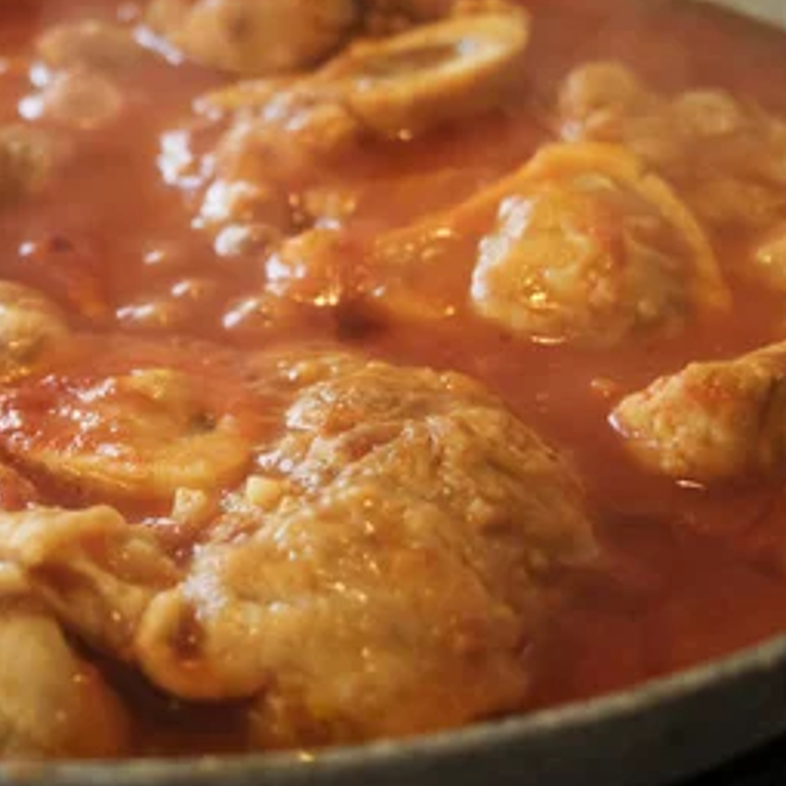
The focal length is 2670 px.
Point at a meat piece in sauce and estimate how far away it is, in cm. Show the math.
Location: (377, 565)
Endpoints: (180, 695), (537, 442)
Apparent span = √((537 − 180)² + (695 − 442)²) = 438 px
Real span ≈ 6.5 cm
Depth = focal length × real span / apparent span = 2670 × 6.5 / 438 = 39.6 cm
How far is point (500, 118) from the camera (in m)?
0.538
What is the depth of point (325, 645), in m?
0.383
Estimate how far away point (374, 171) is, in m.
0.520
